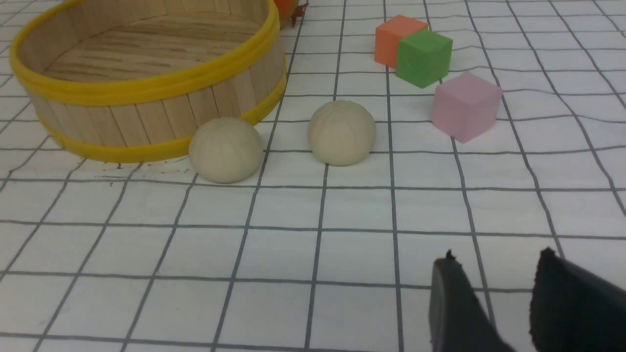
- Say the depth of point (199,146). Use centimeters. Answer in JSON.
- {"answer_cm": 31.1}
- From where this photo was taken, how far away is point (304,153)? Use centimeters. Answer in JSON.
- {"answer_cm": 34.9}
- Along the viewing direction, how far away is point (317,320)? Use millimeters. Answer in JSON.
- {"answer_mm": 244}
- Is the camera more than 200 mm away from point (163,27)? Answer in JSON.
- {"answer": true}
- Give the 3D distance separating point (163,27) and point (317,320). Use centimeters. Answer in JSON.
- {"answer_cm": 35.8}
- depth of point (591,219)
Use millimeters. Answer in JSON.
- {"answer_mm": 283}
